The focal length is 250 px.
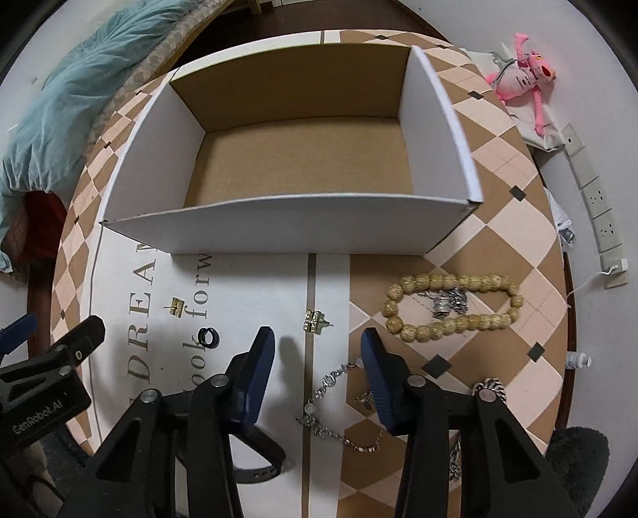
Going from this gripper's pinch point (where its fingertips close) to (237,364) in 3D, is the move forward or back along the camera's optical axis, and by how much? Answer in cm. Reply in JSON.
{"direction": "back", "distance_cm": 4.2}

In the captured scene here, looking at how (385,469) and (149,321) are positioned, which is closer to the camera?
(385,469)

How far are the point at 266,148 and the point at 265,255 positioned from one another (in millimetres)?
86

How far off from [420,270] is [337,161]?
9.2cm

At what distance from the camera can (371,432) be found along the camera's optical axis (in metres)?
0.121

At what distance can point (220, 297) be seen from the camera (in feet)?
0.491

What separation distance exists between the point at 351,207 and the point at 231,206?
0.044m

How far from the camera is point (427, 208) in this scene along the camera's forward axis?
7.9 cm

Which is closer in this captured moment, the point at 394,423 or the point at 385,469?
the point at 394,423

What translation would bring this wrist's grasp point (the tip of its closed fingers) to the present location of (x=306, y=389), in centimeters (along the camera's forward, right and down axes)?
(0.2, -0.7, 3.2)

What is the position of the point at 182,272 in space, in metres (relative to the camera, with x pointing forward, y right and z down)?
(0.157, -0.096, 0.001)

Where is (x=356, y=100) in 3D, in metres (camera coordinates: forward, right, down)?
(0.150, 0.030, -0.127)

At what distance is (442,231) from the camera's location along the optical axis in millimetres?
98

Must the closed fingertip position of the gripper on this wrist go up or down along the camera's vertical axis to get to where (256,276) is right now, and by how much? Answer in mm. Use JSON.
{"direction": "up", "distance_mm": 33}

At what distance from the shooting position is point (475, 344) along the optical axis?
123 millimetres

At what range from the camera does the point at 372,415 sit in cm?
12.3

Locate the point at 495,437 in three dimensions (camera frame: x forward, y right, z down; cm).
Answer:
(4.4, 5.2, 4.8)

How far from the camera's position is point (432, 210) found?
0.080 meters

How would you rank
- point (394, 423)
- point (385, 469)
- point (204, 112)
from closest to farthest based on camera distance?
point (394, 423) → point (385, 469) → point (204, 112)

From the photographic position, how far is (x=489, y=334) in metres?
0.123

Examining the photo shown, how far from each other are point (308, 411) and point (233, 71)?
0.743 feet

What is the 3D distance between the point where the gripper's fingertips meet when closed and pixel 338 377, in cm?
2.7

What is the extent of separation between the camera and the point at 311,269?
0.146 meters

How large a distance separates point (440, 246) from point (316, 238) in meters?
0.079

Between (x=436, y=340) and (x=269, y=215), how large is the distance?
0.371 feet

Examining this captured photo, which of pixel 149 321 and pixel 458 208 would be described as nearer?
pixel 458 208

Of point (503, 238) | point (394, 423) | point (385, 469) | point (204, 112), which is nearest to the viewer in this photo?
point (394, 423)
